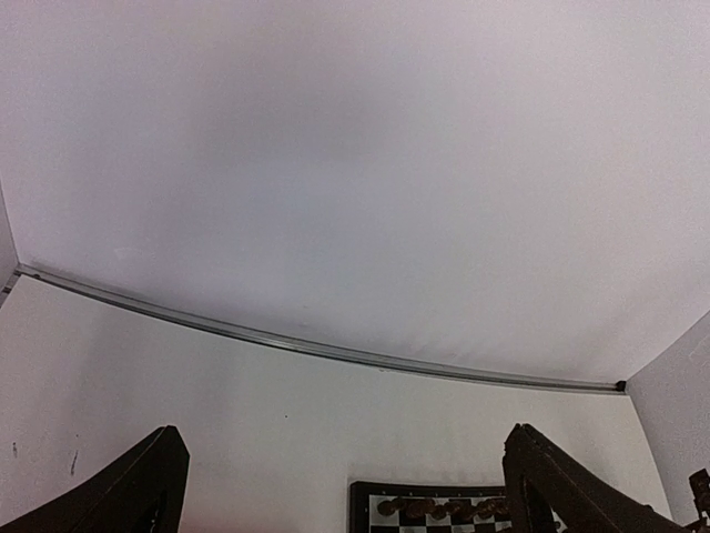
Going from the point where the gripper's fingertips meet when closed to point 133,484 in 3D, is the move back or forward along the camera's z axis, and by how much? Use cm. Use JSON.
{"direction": "back", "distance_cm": 2.7}

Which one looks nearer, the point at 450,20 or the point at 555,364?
the point at 450,20

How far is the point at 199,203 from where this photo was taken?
33.3 cm

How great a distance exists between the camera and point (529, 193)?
0.338 metres

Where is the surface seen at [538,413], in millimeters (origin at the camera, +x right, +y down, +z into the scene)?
(306, 241, 510)

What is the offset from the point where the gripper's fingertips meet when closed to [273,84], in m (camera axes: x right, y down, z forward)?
(-0.054, -0.186, 0.170)

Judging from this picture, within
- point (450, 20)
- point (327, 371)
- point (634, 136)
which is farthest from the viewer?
point (327, 371)

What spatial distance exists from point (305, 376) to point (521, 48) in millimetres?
395

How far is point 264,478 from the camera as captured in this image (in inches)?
12.50

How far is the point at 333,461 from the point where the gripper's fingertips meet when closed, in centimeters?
30.7

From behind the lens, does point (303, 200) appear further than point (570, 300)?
No

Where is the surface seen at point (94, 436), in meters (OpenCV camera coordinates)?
(-0.234, 0.165, 0.274)

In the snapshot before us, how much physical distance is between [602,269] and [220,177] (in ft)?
1.533

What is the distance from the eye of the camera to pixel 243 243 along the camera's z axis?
1.210 feet

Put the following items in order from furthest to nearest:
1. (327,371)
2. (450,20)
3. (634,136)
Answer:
(327,371) > (634,136) > (450,20)

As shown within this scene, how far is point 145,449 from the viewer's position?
0.076 m

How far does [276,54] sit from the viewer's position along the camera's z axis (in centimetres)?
24.7

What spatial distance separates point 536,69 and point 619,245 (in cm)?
27.0

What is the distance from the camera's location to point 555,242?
15.06 inches

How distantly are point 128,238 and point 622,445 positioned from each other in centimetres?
86.0

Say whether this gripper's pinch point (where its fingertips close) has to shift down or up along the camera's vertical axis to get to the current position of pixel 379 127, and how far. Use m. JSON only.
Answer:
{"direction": "up", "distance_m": 0.160}

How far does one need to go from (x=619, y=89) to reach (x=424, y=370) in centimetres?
42.7

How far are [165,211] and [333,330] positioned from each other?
0.245 metres

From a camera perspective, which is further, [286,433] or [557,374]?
[557,374]

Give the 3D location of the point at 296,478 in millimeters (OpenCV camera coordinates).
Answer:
(-47, 215, 330)

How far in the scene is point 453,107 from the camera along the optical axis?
27.9 centimetres

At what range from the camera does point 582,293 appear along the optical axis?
44.7 centimetres
